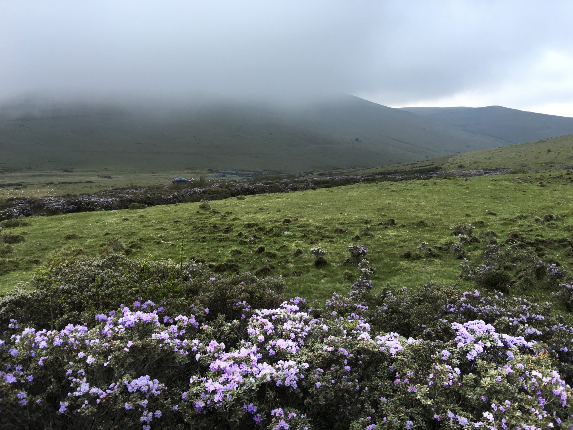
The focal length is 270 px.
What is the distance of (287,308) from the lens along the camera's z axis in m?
6.74

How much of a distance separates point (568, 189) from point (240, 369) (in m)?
36.0

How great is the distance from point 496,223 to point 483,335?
623 inches

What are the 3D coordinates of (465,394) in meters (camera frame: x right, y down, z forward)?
(2.59, 2.59, 3.96)

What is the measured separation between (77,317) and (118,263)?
127 inches

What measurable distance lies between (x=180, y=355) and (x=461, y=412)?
418cm

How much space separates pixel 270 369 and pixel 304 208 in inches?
886

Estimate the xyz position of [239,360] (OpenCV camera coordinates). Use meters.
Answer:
(-0.74, 2.31, 4.35)

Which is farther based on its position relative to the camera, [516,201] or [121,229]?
[516,201]

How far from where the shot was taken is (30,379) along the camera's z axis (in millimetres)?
3588

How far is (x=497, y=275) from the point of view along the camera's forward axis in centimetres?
1003

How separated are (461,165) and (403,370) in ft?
260

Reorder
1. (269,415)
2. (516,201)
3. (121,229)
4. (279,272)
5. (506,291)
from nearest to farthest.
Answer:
(269,415)
(506,291)
(279,272)
(121,229)
(516,201)

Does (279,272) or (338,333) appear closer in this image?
(338,333)

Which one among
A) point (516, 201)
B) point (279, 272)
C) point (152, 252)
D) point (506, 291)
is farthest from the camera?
point (516, 201)

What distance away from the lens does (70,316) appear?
5.81m

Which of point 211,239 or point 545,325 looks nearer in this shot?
point 545,325

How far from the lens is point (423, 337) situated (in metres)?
6.42

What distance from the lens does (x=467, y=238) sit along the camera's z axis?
1464cm

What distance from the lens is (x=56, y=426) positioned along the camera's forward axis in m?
3.56

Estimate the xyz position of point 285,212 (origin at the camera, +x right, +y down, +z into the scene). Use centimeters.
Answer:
(-12, -27, 2481)

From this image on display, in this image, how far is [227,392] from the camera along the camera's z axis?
3691 millimetres

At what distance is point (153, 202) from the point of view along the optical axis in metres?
34.4
